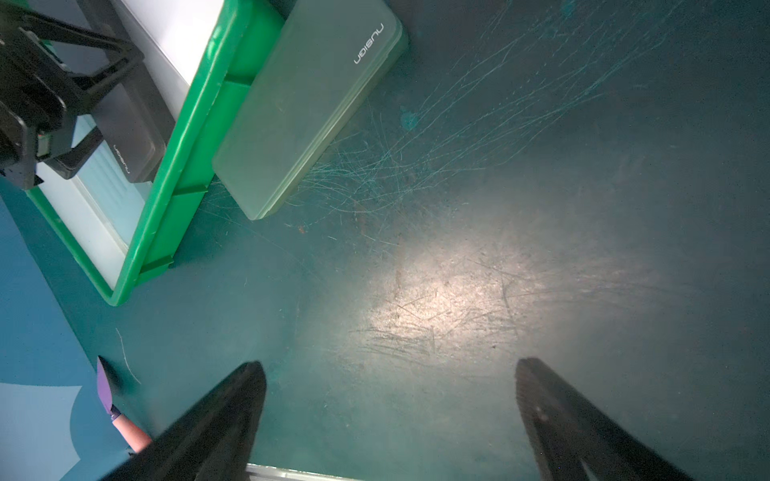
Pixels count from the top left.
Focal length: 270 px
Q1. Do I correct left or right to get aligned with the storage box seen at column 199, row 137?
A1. left

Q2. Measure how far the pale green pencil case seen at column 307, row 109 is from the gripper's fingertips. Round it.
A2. about 0.18m

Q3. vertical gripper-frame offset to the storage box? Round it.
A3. up: 0.05m

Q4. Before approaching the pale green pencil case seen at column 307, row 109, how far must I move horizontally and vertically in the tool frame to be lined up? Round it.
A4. left: 0.06m; up: 0.07m

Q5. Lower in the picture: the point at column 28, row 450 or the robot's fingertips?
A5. the point at column 28, row 450

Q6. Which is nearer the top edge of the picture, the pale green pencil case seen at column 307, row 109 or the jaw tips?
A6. the pale green pencil case seen at column 307, row 109

